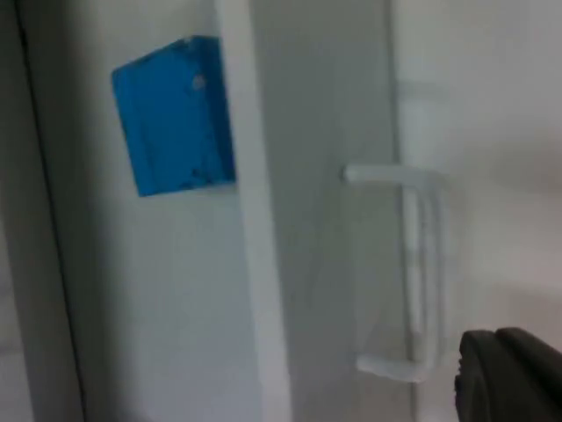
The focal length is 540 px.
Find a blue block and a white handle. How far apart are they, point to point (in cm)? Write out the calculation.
Blue block: pixel (174, 115), depth ≈ 20.1 cm
White handle: pixel (431, 268), depth ≈ 20.2 cm
Difference in the image plane ≈ 11.2 cm
Depth difference = 20.2 - 20.1 = 0.1 cm
Distance = sqrt(difference in the image plane^2 + depth difference^2) = sqrt(11.2^2 + 0.1^2) = 11.2 cm
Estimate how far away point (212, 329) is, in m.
0.290
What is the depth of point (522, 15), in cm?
16.6
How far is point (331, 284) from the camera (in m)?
0.178
